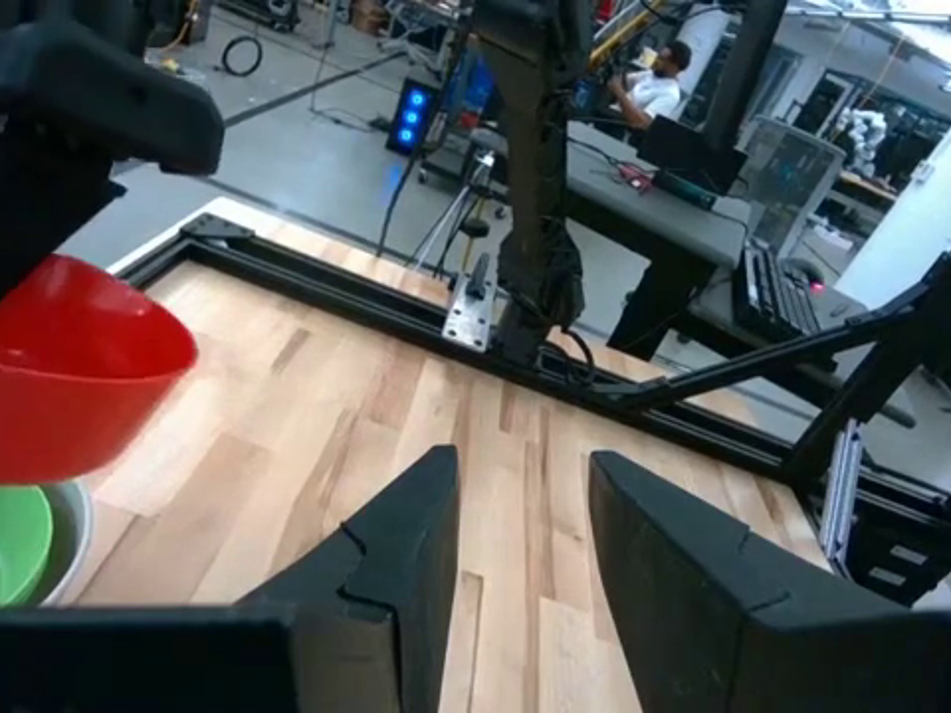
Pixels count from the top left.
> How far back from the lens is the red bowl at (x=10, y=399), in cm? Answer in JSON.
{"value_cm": 16.4}
